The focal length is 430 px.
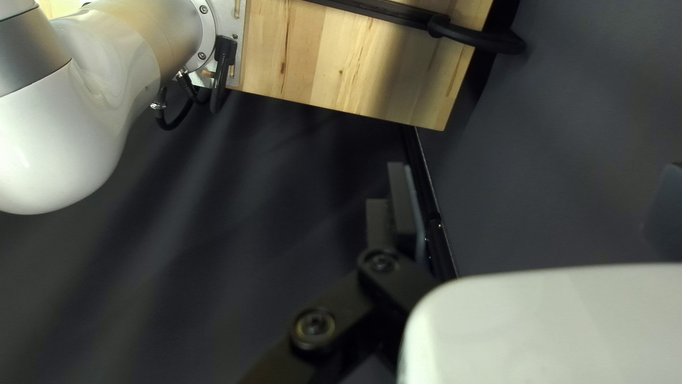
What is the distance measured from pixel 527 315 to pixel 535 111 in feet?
1.720

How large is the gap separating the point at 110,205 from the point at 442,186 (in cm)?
55.7

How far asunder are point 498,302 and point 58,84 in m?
0.297

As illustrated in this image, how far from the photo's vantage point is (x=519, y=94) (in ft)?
1.860

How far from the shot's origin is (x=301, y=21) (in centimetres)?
51.5

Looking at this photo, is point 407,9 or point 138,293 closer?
point 407,9

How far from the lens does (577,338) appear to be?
0.066 m

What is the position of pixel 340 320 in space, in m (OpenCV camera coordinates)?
(0.000, 0.028, 0.095)

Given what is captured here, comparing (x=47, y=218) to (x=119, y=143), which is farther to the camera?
(x=47, y=218)

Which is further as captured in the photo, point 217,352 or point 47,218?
point 47,218

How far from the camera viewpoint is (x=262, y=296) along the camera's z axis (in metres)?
0.609

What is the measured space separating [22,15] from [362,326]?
0.281 meters

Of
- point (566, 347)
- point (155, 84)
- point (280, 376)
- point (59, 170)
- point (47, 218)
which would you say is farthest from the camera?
point (47, 218)

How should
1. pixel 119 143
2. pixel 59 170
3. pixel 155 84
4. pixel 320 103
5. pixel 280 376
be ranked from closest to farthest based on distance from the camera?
pixel 280 376
pixel 59 170
pixel 119 143
pixel 155 84
pixel 320 103

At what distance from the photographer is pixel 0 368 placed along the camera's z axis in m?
0.500

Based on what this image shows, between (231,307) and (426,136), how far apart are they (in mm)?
512

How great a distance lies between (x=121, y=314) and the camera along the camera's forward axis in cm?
56.2

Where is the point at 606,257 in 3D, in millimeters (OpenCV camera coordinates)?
(257, 64, 407)

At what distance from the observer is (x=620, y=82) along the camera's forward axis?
1.331 ft

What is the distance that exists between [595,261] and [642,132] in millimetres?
131

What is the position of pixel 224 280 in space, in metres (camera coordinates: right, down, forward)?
(-0.165, 0.125, 0.618)

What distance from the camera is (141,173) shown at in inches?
28.61

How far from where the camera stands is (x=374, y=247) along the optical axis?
0.358ft
